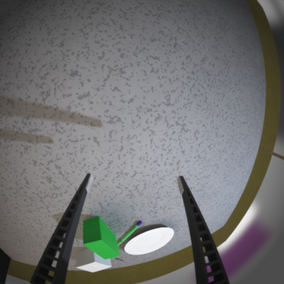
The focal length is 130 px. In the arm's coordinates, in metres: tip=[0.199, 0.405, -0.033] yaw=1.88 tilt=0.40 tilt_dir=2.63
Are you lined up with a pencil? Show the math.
Pencil: at (129, 232)
Where the gripper would land: (122, 154)
Offset right in the image ≈ 0.011 m
Offset up in the image ≈ -0.193 m
Image right, in the arm's axes = (cos(yaw), sin(yaw)) = (cos(1.88), sin(1.88)) = (-0.304, 0.953)
Image up, in the arm's axes = (-sin(yaw), cos(yaw)) = (-0.953, -0.304)
Move = offset right · image right + offset up · image up = 0.011 · (-0.304, 0.953) + (-0.193) · (-0.953, -0.304) = (0.181, 0.069) m
Goal = tip + move = (0.199, 0.405) + (0.181, 0.069) = (0.380, 0.474) m
Length of the move = √(0.181² + 0.069²) = 0.194 m
Lined up (within 0.02 m)? 0.194 ≥ 0.02, so no
